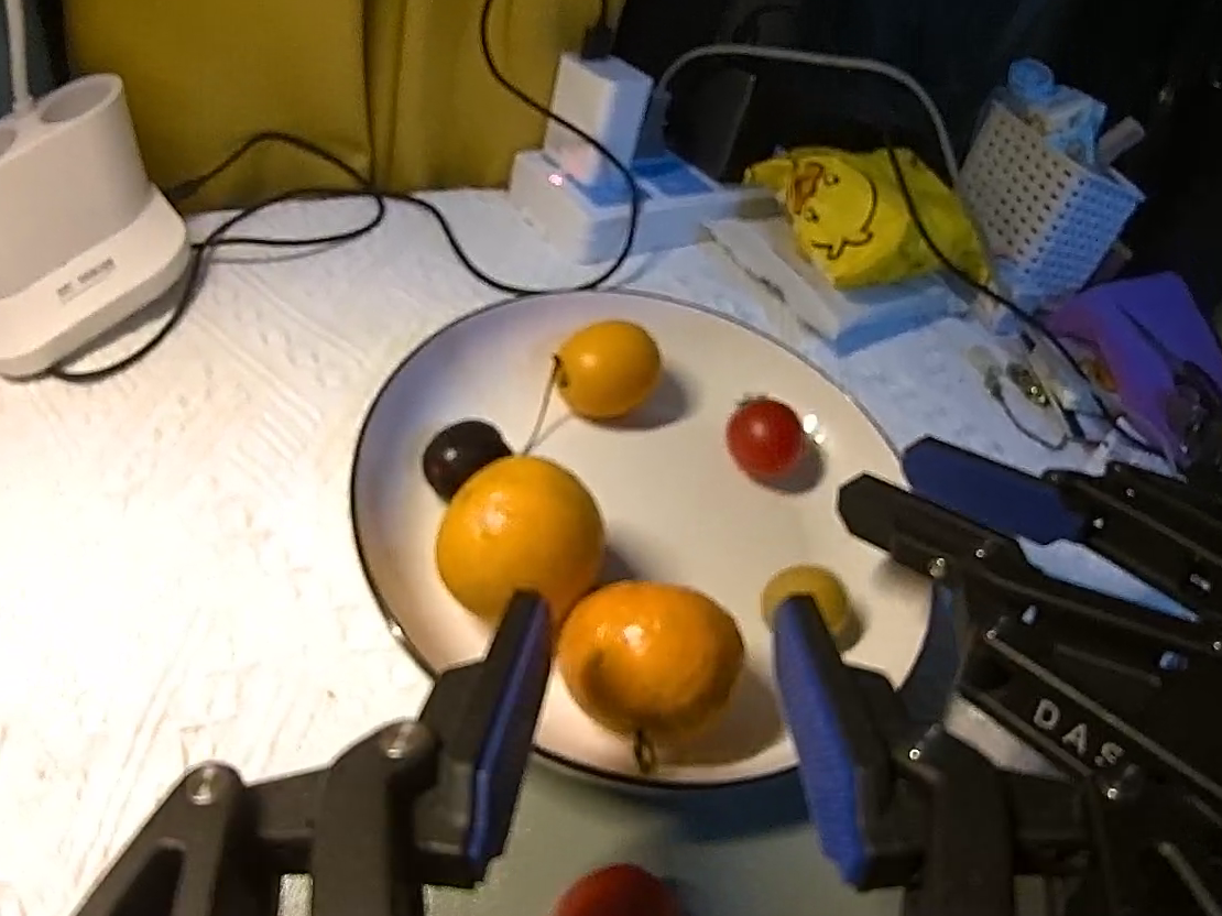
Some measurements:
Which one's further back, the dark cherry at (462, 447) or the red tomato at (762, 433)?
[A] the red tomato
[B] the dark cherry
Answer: [A]
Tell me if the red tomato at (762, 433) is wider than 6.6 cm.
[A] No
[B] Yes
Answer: [A]
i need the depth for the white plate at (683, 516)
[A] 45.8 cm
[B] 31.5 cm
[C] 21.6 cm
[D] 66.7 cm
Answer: [C]
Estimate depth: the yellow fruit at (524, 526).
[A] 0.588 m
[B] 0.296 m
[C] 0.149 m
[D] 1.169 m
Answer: [C]
